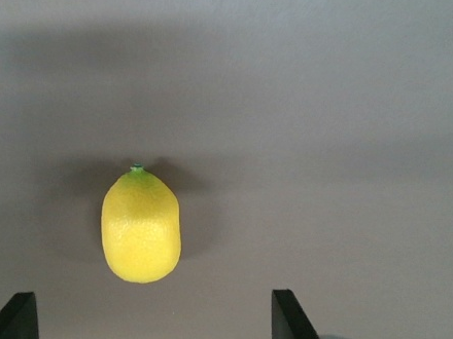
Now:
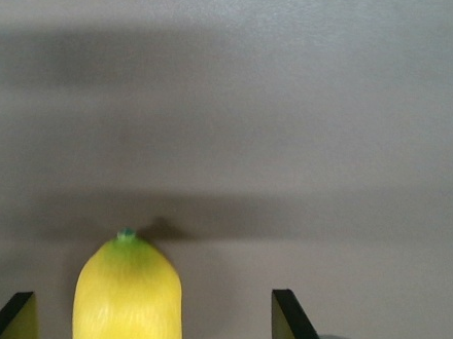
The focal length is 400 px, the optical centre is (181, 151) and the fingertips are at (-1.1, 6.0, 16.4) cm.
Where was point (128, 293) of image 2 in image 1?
[141, 205]
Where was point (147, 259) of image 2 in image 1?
[153, 183]
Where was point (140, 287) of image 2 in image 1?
[149, 201]
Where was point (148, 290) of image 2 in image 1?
[155, 203]
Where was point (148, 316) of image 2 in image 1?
[156, 221]
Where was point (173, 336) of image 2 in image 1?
[174, 237]
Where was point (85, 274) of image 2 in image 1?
[109, 195]
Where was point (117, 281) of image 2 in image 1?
[133, 198]
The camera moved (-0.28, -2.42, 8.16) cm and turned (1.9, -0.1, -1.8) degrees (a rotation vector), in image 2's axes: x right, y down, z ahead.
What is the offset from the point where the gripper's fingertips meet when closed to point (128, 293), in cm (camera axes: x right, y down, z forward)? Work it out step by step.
Same point in image 1: (141, 205)
Lens distortion: small
Without the rotation = (141, 205) rotated by (-1.9, 0.1, 1.8) degrees = (140, 217)
Parallax in y = 217 - 293 = -76 px
Pixels from centre = 217 - 151 = 66 px
Depth = (focal length · move down - pixels from centre · move ahead) / parallax = (400 · (-2.42) - 66 · 8.16) / (-76) = (-968 - 538.56) / (-76) = -1506.56 / (-76) = 19.8 cm
Right of the camera = (x - centre x) · depth / focal length = (128 - 181) · 19.8 / 400 = -2.6 cm
Down from the camera = (y - centre y) · depth / focal length = (293 - 151) · 19.8 / 400 = 7.0 cm
From the fingertips = (right, down, depth) - fingertips = (-2.6, 7.0, 19.8) - (-1.1, 6.0, 16.4) = (-1.5, 1.0, 3.4) cm
Between the fingers? no
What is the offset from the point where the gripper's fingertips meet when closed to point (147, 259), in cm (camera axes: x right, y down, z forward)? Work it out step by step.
Same point in image 1: (153, 183)
Lens distortion: small
Without the rotation = (153, 183) rotated by (-1.9, 0.1, 1.8) degrees = (152, 195)
Parallax in y = 195 - 259 = -64 px
Pixels from centre = 195 - 151 = 44 px
Depth = (focal length · move down - pixels from centre · move ahead) / parallax = (400 · (-2.42) - 44 · 8.16) / (-64) = (-968 - 359.04) / (-64) = -1327.04 / (-64) = 20.7 cm
Right of the camera = (x - centre x) · depth / focal length = (147 - 181) · 20.7 / 400 = -1.8 cm
Down from the camera = (y - centre y) · depth / focal length = (259 - 151) · 20.7 / 400 = 5.6 cm
From the fingertips = (right, down, depth) - fingertips = (-1.8, 5.6, 20.7) - (-1.1, 6.0, 16.4) = (-0.7, -0.4, 4.3) cm
Between the fingers? no
